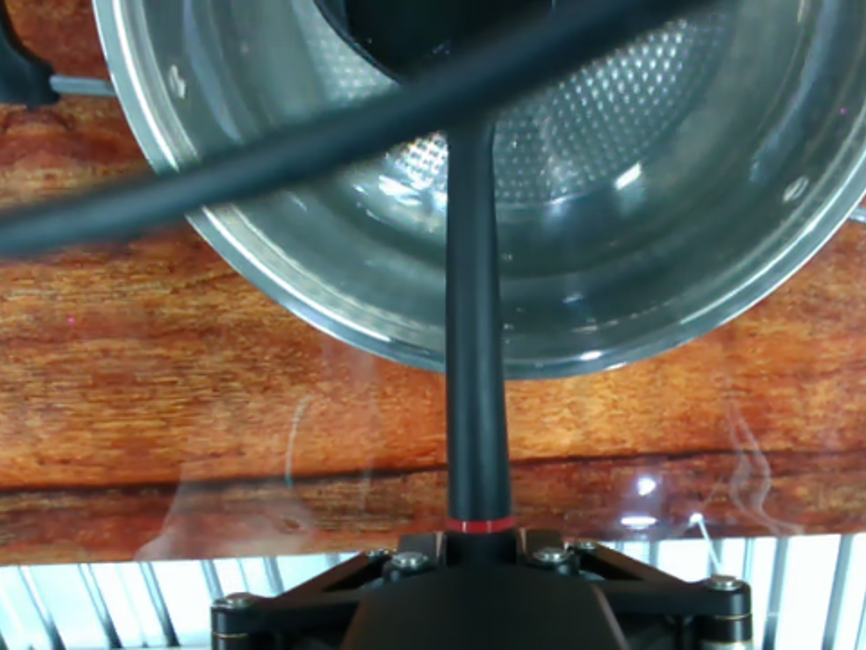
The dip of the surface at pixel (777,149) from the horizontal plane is 69°.
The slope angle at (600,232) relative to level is 50°.
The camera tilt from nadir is 28°.
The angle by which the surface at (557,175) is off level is 4°.
